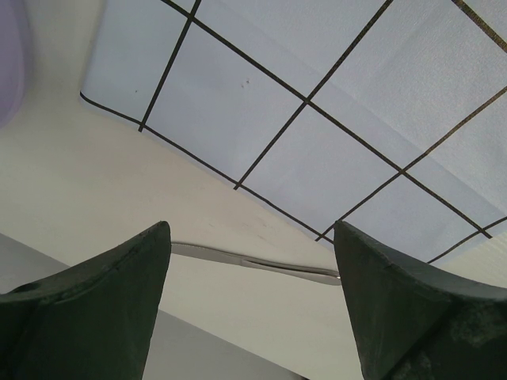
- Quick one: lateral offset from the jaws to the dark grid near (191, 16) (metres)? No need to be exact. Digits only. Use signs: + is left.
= +0.03
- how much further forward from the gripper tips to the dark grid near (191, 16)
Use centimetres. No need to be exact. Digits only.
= 11
